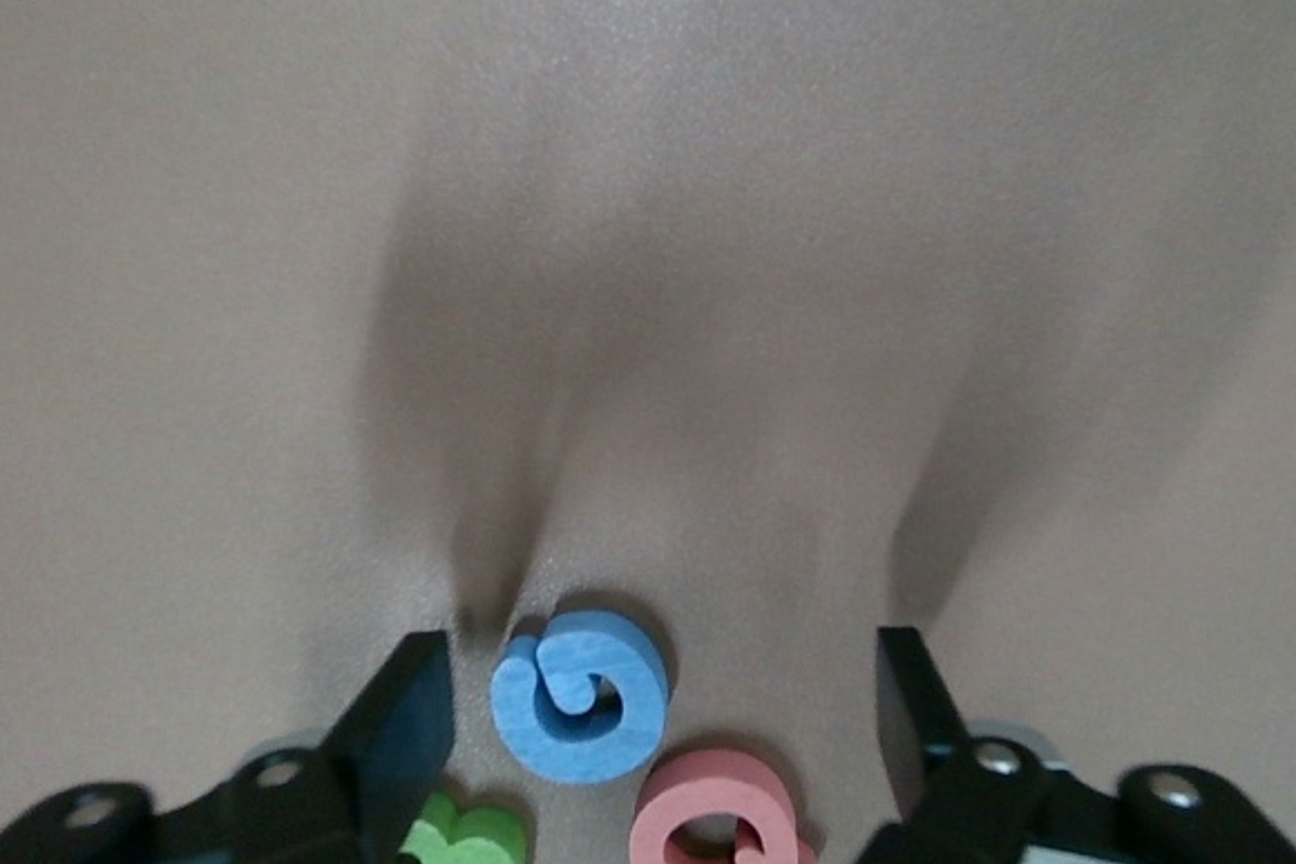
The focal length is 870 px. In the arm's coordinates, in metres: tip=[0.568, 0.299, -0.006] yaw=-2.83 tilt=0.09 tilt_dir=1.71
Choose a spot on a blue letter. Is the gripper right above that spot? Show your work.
Blue letter: pixel (582, 695)
Spot straight below the gripper: (663, 655)
Offset right in the picture ≈ -0.015 m
Offset up in the picture ≈ -0.004 m
Picture right, in the arm's axes = (cos(yaw), sin(yaw)) = (cos(-2.83), sin(-2.83)) = (-0.952, -0.307)
Picture up, in the arm's axes = (-sin(yaw), cos(yaw)) = (0.307, -0.952)
Move = offset right · picture right + offset up · picture up = -0.015 · (-0.952, -0.307) + (-0.004) · (0.307, -0.952) = (0.013, 0.008) m
Target = tip + move = (0.568, 0.299) + (0.013, 0.008) = (0.581, 0.307) m
Length of the move = √(0.013² + 0.008²) = 0.015 m
Lined up (within 0.02 m)? 0.015 < 0.02, so yes
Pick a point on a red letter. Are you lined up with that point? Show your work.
Red letter: pixel (720, 831)
Spot straight below the gripper: (663, 655)
Offset right in the picture ≈ 0.010 m
Offset up in the picture ≈ -0.038 m
Picture right, in the arm's axes = (cos(yaw), sin(yaw)) = (cos(-2.83), sin(-2.83)) = (-0.952, -0.307)
Picture up, in the arm's axes = (-sin(yaw), cos(yaw)) = (0.307, -0.952)
Move = offset right · picture right + offset up · picture up = 0.010 · (-0.952, -0.307) + (-0.038) · (0.307, -0.952) = (-0.021, 0.033) m
Target = tip + move = (0.568, 0.299) + (-0.021, 0.033) = (0.547, 0.332) m
Length of the move = √((-0.021)² + 0.033²) = 0.039 m
Lined up (within 0.02 m)? 0.039 ≥ 0.02, so no
